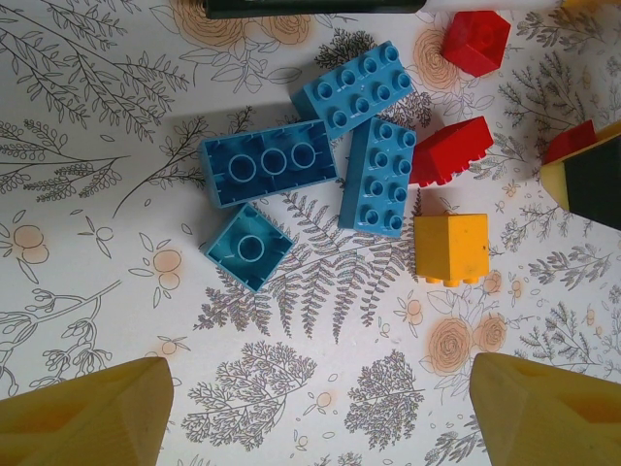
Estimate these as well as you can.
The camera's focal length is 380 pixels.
When handing tools across in bottom-to-top image order, which of the orange-yellow lego at [451, 249] or the red lego at [452, 151] passes over first? the orange-yellow lego
Suppose a sheet of paper hides the photo's right half. Would most of the red lego at [452, 151] be hidden? yes
